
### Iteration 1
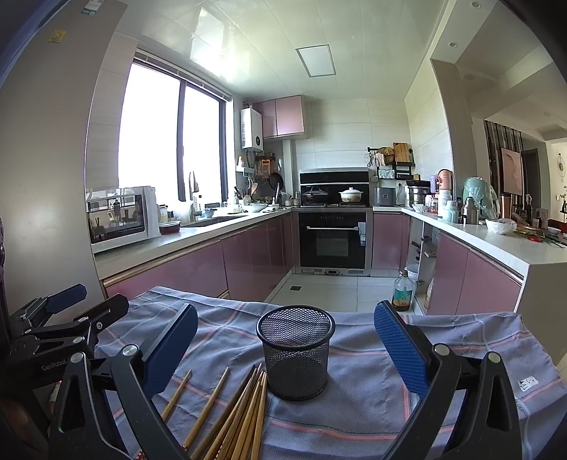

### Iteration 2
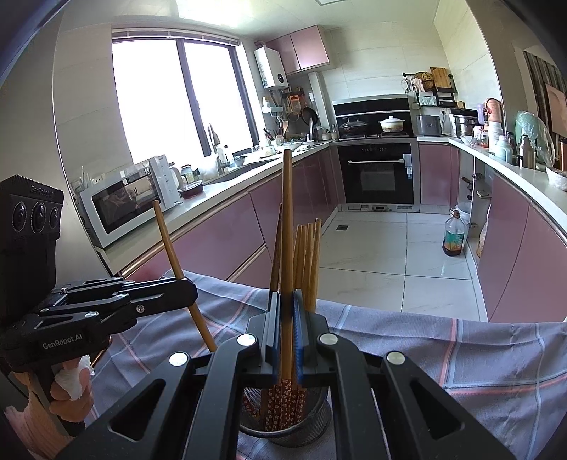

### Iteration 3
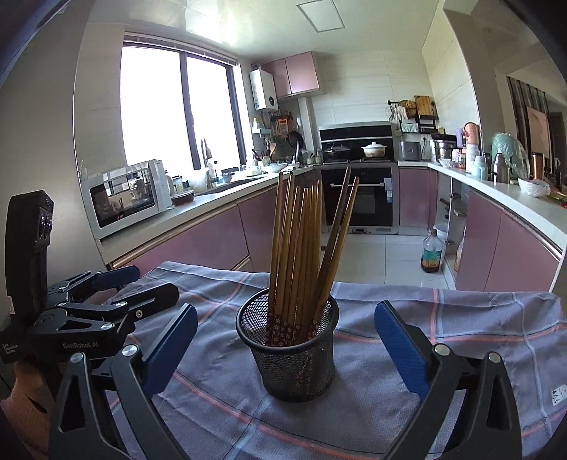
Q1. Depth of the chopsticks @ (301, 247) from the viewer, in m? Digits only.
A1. 0.21

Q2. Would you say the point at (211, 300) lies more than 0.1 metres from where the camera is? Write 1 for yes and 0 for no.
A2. 1

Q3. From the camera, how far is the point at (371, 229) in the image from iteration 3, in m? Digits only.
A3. 2.25

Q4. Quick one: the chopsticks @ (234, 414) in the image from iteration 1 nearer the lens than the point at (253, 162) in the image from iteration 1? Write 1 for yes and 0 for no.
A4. 1

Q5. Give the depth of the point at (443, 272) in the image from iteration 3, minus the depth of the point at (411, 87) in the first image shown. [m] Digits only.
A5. -0.34

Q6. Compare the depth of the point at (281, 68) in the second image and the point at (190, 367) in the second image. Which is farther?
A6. point at (281, 68) in the second image

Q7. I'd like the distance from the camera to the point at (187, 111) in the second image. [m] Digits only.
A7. 1.35

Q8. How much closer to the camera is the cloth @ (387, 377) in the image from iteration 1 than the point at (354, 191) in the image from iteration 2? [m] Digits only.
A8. 1.96

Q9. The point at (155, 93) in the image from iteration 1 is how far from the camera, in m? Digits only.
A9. 1.21

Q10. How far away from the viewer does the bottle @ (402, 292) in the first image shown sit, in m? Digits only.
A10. 1.54

